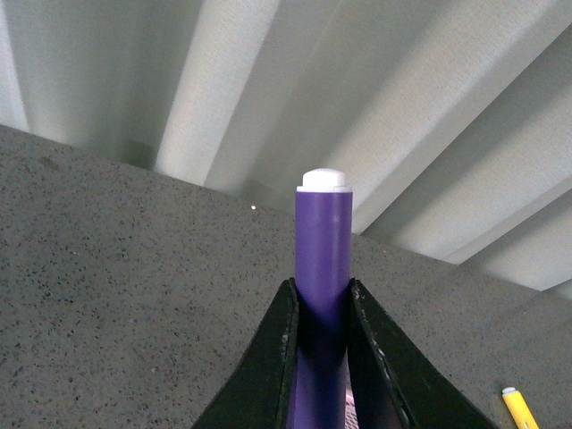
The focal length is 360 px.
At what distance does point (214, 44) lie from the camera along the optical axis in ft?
0.788

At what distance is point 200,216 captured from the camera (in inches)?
12.60

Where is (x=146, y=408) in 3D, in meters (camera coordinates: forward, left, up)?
(0.206, 0.081, -0.110)

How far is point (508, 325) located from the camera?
17.04 inches

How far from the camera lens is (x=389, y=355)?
70 millimetres

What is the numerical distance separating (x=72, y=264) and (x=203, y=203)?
12.3 cm

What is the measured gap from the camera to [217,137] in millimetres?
296

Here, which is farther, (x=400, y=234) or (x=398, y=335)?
(x=400, y=234)

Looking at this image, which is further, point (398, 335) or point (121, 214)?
point (121, 214)

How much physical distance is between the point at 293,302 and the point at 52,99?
282 millimetres

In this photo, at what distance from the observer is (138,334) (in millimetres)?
231

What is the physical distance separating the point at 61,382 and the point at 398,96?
31.0 centimetres

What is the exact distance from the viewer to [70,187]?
0.914ft

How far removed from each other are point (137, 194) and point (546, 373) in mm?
484

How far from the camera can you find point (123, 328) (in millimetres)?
229

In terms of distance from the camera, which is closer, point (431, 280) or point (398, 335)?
point (398, 335)

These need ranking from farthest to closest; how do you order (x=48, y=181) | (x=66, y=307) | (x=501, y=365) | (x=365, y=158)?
(x=501, y=365)
(x=365, y=158)
(x=48, y=181)
(x=66, y=307)

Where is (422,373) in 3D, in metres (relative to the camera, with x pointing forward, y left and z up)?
(0.066, -0.026, -0.029)

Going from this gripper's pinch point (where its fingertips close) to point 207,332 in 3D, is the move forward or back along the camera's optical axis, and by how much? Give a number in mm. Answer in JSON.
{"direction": "forward", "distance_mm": 151}

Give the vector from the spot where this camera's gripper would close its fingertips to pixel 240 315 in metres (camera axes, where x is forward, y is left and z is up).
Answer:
(0.172, 0.043, -0.053)

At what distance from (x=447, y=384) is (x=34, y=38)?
0.294 m

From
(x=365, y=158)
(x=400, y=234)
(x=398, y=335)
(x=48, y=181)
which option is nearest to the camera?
(x=398, y=335)

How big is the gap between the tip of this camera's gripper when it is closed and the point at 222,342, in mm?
173

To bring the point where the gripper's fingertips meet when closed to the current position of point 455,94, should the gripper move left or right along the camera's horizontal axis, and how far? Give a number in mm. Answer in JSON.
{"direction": "right", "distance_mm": 120}

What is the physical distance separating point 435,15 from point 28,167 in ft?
1.078

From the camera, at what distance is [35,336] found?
204 millimetres

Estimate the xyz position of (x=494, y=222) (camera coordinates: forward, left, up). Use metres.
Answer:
(0.386, -0.229, -0.004)
